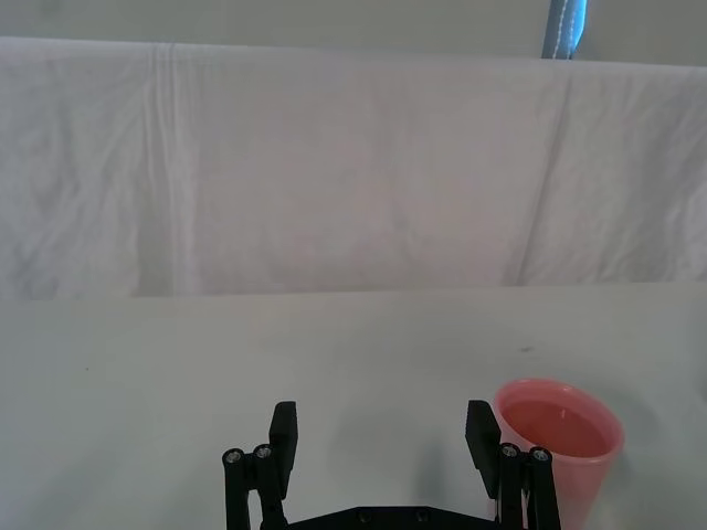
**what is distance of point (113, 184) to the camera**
Point (113, 184) has a depth from the camera of 547mm.

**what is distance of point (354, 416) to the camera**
Point (354, 416) has a depth from the camera of 365mm.

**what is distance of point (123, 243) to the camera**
Point (123, 243) has a depth from the camera of 580mm.

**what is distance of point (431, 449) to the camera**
Point (431, 449) has a depth from the camera of 335mm.

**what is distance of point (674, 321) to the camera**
Point (674, 321) has a depth from the camera of 528mm.

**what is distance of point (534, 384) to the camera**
Point (534, 384) has a depth from the camera of 301mm.

